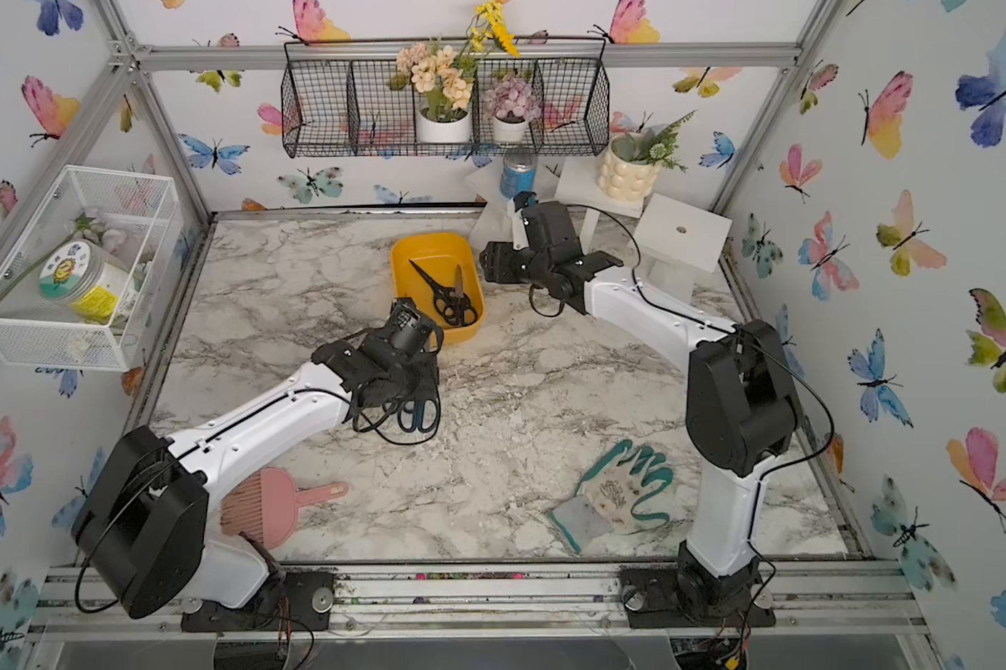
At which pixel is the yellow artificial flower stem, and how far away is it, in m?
(490, 23), 0.833 m
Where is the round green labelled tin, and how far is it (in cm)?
(78, 273), 64.5 cm
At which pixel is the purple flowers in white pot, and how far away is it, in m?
(510, 103), 0.900 m
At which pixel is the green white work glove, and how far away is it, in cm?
(606, 499), 82.8 cm
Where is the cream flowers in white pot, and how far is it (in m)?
(442, 81), 0.823 m
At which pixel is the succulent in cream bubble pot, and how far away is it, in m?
(631, 163), 0.878 m
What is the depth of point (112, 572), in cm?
42.8
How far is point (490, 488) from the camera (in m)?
0.856
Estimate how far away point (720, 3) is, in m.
0.898
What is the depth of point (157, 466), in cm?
46.1
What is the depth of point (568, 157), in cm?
99.0
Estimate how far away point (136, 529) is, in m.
0.443
